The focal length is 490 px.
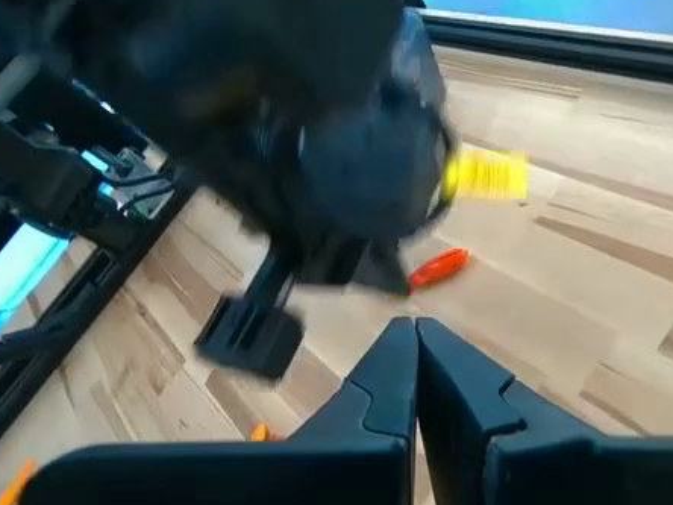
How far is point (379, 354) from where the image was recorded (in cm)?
8.5

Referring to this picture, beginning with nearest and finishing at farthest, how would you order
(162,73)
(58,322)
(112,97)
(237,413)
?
(162,73) → (112,97) → (237,413) → (58,322)

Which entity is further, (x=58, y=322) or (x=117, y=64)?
(x=58, y=322)

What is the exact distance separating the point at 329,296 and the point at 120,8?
0.30 meters

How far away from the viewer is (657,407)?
259mm

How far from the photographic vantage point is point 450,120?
445 mm

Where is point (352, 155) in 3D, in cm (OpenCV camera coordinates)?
(0.7, -3.8, 19.5)

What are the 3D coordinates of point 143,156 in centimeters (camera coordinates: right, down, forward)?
(-27.6, -13.7, 73.1)

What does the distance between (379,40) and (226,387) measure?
36.6 cm

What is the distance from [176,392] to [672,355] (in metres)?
0.41

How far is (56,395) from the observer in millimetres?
582

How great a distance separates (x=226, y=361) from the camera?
0.22m

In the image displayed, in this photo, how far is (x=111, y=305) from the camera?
0.61 metres

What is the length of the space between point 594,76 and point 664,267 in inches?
6.98

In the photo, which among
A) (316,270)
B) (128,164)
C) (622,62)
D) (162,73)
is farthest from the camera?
(128,164)

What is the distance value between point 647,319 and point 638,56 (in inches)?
8.00

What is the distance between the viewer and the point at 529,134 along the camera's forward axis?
39.0 centimetres

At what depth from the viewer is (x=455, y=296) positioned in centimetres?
36.1

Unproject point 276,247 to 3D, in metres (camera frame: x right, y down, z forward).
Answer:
(-0.029, -0.002, 0.244)

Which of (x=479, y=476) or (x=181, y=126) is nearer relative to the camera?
(x=479, y=476)

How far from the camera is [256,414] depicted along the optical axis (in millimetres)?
411

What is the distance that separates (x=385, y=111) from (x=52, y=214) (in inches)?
16.90

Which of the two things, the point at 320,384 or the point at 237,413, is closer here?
the point at 320,384
